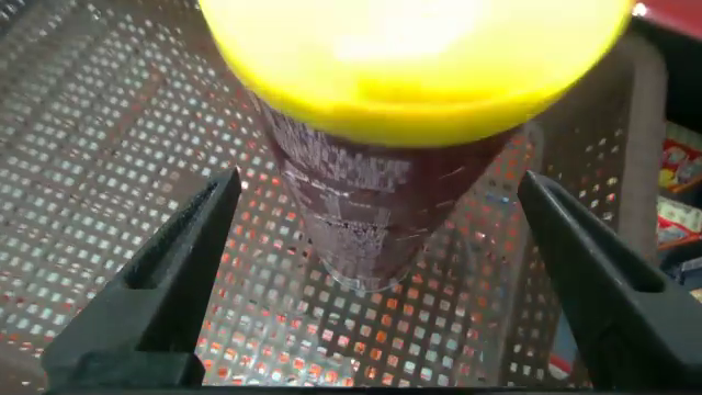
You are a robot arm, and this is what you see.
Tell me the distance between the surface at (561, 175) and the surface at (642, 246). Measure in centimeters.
8.0cm
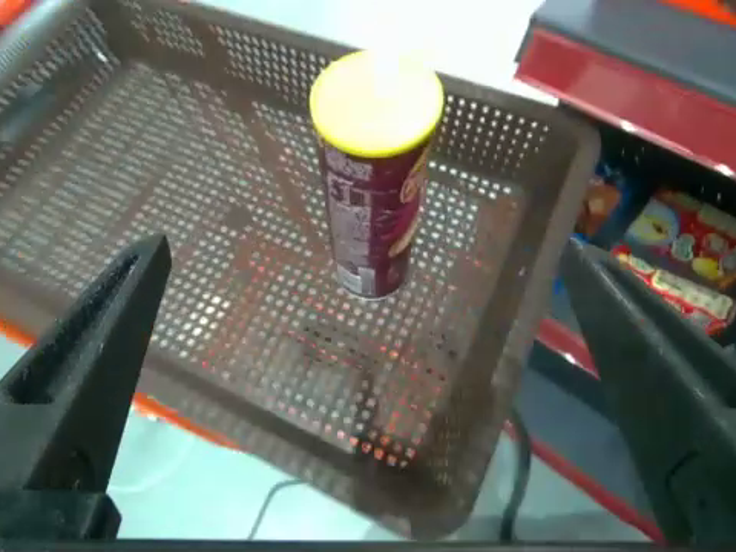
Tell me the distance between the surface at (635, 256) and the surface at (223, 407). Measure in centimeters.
62.6cm
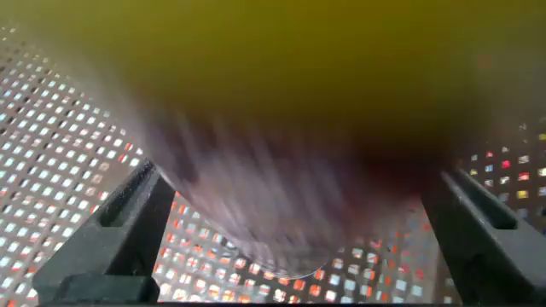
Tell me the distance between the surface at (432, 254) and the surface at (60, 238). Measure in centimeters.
28.0cm
